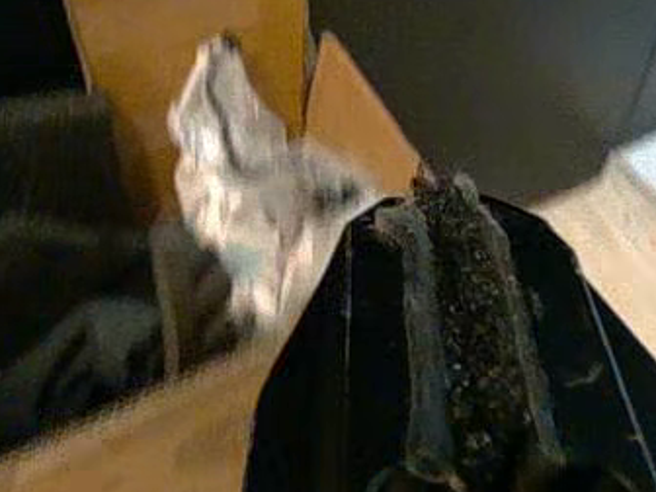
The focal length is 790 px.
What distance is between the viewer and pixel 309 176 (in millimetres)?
405

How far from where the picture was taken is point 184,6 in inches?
17.31

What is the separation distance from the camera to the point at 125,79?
45.9 cm

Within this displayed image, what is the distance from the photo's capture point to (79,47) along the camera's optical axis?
1.423 ft

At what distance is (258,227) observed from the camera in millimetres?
393

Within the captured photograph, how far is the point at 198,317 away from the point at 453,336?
12.95 inches

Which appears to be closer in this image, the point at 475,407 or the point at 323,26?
the point at 475,407

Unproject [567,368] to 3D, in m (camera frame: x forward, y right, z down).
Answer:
(0.069, 0.020, 0.010)

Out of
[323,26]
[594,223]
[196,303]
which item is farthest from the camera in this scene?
[594,223]

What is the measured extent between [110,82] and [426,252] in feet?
1.35

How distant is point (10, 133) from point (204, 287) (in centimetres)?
15.1

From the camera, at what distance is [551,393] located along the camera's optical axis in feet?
0.22

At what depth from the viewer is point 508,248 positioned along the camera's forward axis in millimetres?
81

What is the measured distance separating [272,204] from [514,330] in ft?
1.08

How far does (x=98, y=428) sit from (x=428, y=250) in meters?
0.32

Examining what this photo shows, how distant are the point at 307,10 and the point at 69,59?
0.480ft

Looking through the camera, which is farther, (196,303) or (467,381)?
(196,303)

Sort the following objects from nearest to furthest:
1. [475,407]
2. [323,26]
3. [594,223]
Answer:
[475,407]
[323,26]
[594,223]

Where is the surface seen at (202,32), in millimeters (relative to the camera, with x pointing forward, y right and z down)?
(456, -74, -126)

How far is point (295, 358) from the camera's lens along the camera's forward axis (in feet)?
0.25

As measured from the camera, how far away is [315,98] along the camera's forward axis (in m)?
0.52

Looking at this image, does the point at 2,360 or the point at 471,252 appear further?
the point at 2,360

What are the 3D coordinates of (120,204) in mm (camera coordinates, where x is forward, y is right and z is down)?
(497, -129, -27)
